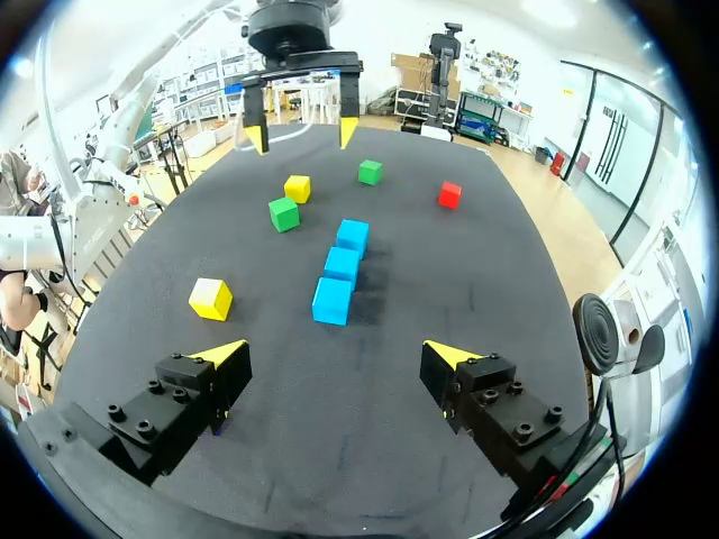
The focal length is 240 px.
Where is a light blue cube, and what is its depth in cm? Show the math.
Location: (333, 294)
Endpoints: (328, 322), (334, 280)
Span in the image = sqrt((334 - 328)^2 + (322 - 280)^2) = 42 px
Actual span ≈ 3.8 cm
Distance from the camera = focal length * actual span / span in the image = 240 * 3.8 / 42 = 21.7 cm
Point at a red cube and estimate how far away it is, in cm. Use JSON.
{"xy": [451, 193], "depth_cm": 32.9}
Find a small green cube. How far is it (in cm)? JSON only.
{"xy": [371, 168], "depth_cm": 36.1}
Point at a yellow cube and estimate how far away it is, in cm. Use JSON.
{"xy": [210, 298], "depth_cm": 19.1}
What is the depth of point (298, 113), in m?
3.259
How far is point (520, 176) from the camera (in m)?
2.287
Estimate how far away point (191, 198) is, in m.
0.358
